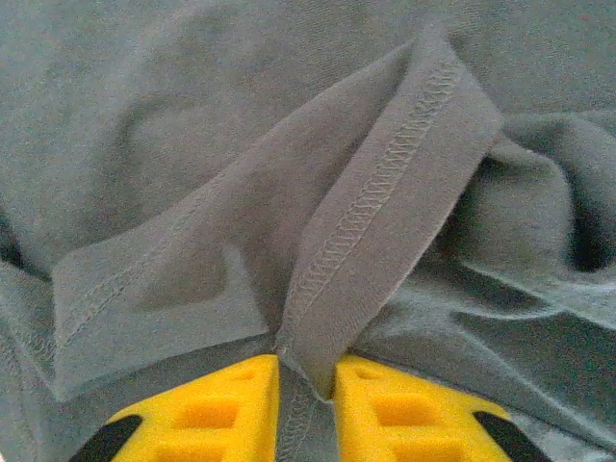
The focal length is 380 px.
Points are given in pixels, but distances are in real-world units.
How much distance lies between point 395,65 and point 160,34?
0.081 metres

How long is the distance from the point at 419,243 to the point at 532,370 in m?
0.052

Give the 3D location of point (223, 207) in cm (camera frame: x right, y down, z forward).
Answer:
(-2.3, -0.7, 10.9)

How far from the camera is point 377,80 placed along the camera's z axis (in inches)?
4.23

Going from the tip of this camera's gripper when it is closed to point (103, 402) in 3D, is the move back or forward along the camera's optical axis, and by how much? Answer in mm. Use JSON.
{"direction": "forward", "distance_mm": 28}

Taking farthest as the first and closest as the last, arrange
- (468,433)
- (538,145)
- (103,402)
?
1. (103,402)
2. (538,145)
3. (468,433)

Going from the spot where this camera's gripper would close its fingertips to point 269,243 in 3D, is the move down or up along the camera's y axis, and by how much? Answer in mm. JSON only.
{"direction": "up", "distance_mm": 32}

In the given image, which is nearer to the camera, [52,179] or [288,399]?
[288,399]

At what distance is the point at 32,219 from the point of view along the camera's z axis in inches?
5.16

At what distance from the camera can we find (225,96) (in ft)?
0.412

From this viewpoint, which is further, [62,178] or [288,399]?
[62,178]

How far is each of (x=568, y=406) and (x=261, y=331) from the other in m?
0.086

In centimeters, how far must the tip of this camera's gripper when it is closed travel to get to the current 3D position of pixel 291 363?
1.0

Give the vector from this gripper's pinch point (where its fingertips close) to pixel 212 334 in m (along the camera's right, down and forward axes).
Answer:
(-0.027, -0.006, 0.017)

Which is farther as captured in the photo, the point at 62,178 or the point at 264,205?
the point at 62,178

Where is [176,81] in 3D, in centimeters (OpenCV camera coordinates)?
(-4.3, -5.1, 12.8)

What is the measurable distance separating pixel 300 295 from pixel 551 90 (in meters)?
0.093

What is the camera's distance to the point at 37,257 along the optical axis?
129mm

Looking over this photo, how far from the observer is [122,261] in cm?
11.7

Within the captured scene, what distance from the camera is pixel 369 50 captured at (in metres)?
0.115

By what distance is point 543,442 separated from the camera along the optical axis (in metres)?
0.100

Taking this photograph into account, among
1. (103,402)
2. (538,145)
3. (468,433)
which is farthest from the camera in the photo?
(103,402)

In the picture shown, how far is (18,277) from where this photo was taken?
124 millimetres

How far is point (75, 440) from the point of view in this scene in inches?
4.81

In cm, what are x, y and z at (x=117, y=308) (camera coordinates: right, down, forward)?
(-5.4, 2.2, 11.0)

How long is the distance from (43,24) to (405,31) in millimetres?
126

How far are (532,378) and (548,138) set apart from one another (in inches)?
2.55
